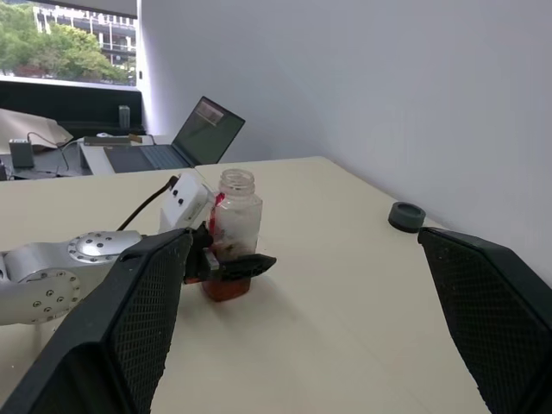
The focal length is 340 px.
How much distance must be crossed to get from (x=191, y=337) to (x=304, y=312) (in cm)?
13.7

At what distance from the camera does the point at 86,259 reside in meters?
0.282

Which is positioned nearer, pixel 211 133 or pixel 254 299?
pixel 254 299

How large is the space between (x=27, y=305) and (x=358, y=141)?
738mm

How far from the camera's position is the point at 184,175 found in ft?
1.142

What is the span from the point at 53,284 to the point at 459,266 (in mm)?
284

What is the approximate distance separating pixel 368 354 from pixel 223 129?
2.692 ft

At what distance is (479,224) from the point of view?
0.626m

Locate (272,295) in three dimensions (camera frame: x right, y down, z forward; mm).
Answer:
(3, 109, 429)

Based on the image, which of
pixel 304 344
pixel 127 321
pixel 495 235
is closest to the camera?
pixel 127 321

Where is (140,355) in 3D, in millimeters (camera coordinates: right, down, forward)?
(-26, 29, 66)

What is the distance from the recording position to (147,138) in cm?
129.3

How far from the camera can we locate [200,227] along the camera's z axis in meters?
0.344

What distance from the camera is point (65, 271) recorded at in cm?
26.5

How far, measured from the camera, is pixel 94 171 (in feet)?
3.148

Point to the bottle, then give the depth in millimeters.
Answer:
(235, 230), 360 millimeters

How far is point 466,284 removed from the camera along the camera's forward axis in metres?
0.079

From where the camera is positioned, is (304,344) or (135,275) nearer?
(135,275)
